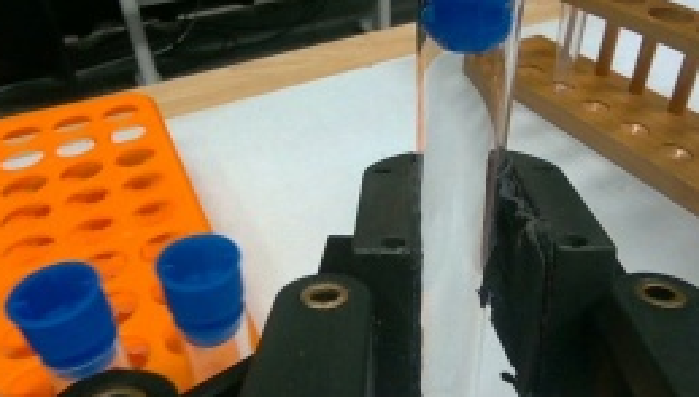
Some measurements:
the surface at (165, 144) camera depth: 28 cm
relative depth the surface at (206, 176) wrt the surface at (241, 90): -12 cm
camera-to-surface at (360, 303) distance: 7 cm
